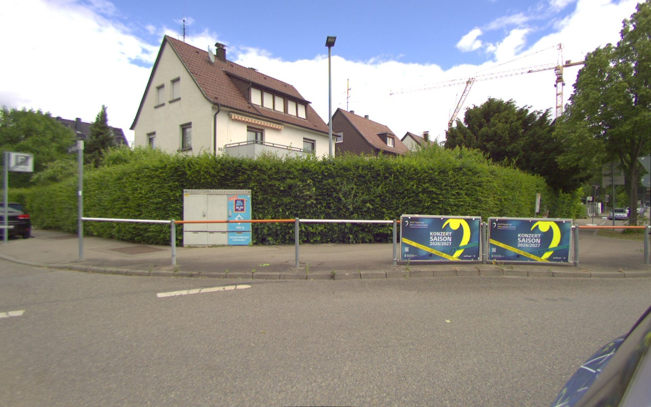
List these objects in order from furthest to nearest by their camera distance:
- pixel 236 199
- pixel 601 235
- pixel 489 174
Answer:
pixel 601 235, pixel 489 174, pixel 236 199

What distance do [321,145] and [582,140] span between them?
49.6 ft

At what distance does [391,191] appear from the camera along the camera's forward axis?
410 inches

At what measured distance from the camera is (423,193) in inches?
410

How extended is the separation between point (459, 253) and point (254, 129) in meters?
15.2

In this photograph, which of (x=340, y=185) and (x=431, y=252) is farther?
(x=340, y=185)

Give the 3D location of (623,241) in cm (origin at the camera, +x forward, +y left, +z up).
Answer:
(1292, -1161, -155)

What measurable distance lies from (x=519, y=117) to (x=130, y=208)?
854 inches

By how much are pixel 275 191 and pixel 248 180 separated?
2.82 feet

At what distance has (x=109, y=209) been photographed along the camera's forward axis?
1161cm

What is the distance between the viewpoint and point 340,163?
1041 cm

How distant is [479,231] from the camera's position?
7340 millimetres

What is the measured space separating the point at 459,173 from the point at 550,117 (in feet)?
46.5

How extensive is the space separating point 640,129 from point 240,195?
18291mm

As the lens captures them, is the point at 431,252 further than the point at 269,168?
No

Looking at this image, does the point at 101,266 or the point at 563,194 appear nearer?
the point at 101,266

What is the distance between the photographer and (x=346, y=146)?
32.3 meters

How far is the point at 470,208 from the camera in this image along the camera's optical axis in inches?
423

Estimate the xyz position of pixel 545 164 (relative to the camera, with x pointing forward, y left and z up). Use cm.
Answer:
(1873, -1250, 190)

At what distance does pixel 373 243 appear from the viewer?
10.1m

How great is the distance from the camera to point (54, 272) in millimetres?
6703

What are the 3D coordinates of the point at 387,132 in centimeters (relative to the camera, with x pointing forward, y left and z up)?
(3411, -671, 654)

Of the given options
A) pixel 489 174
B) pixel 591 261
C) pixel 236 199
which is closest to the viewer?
pixel 591 261
